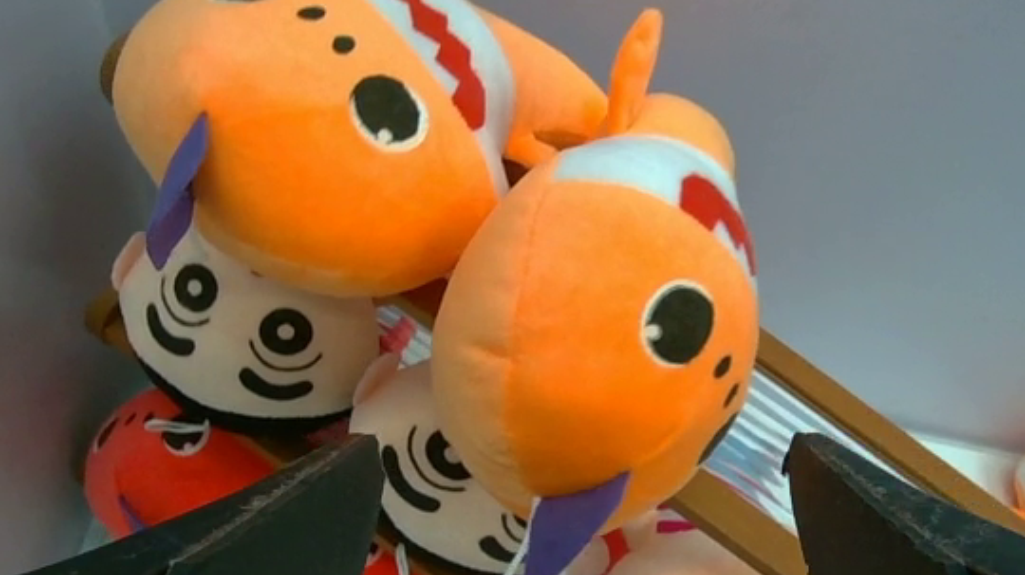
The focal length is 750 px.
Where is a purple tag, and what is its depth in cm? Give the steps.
Pixel: (175, 200)
Edges: (156, 268), (200, 115)
Span in pixels = sqrt((200 - 156)^2 + (268 - 115)^2) = 159 px
Actual span ≈ 4.2 cm
Distance = focal length * actual span / span in pixels = 750 * 4.2 / 159 = 19.8 cm
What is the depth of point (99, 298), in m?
0.377
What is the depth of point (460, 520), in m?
0.314
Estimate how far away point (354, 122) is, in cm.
20.7
